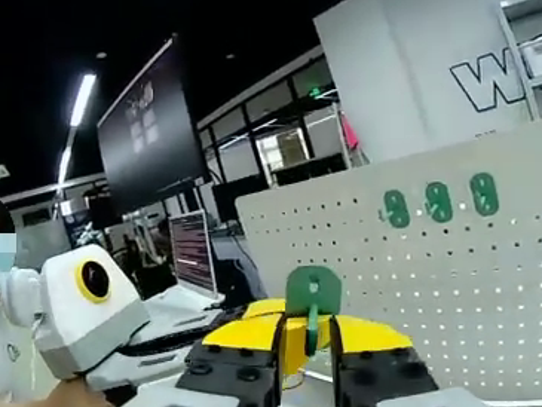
Operator: Can you tell if the green hook at x=312, y=294 is closer to the camera than pixel x=416, y=40?
(A) Yes
(B) No
Robot: A
Operator: Can you tell if pixel x=202, y=297 is closer to the camera than pixel x=478, y=113?
(A) Yes
(B) No
Robot: A
Operator: Can you tell if pixel x=440, y=88 is closer to the camera than pixel x=100, y=369?
(A) Yes
(B) No
Robot: B
Operator: Can you tell if pixel x=418, y=73 is closer to the camera than pixel x=517, y=51?
(A) Yes
(B) No
Robot: B
Operator: Let me check the distance from pixel x=100, y=369 to the green hook at x=312, y=294.
(A) 0.32 m
(B) 0.20 m
(C) 0.08 m
(D) 0.12 m
Robot: D
Operator: Could you tell me how far apart pixel x=202, y=297 and pixel x=416, y=40 really are?
(A) 2.74 m
(B) 6.02 m
(C) 4.06 m
Robot: A
